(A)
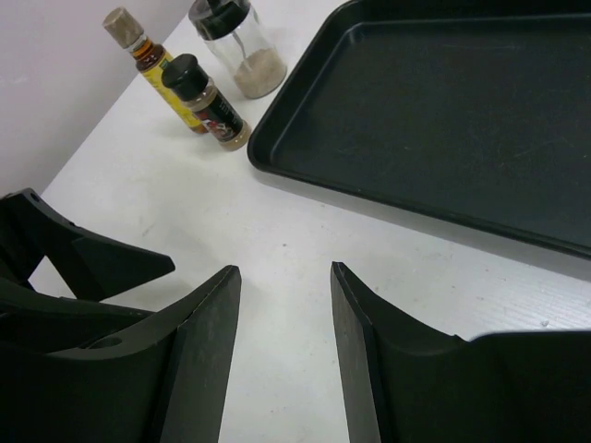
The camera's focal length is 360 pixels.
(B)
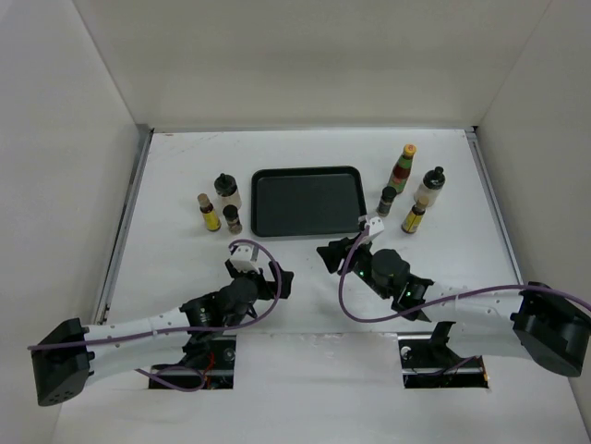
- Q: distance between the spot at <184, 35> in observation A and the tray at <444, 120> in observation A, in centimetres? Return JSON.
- {"estimate_cm": 50.0}
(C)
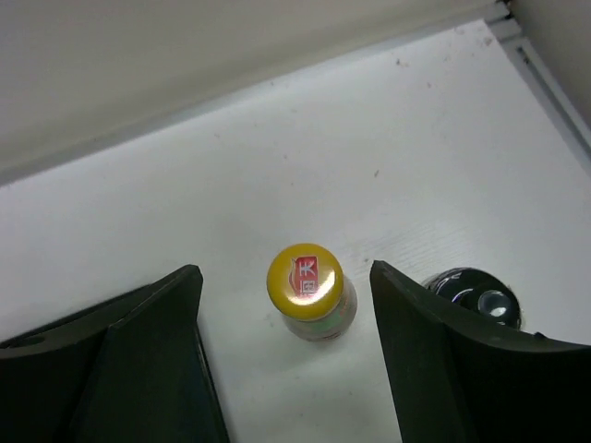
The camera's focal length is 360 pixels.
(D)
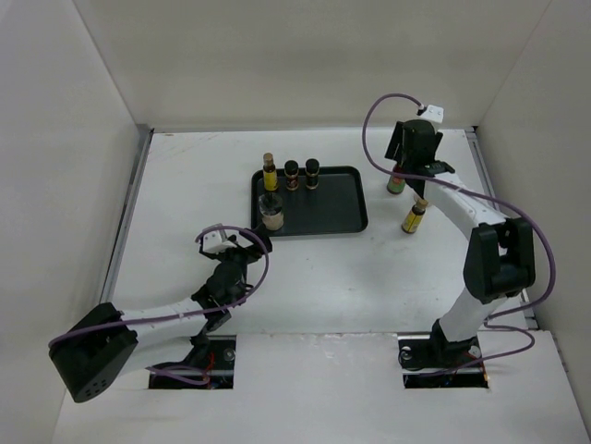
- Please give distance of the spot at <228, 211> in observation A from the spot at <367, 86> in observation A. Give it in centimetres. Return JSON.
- {"estimate_cm": 19.1}
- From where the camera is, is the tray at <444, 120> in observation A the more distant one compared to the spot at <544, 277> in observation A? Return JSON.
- {"estimate": true}
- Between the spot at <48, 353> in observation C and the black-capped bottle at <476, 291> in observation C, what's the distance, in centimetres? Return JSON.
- {"estimate_cm": 19.3}
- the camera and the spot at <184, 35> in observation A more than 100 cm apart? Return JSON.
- {"estimate": false}
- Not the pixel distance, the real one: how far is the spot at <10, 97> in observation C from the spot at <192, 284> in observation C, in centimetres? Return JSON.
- {"estimate_cm": 33.6}
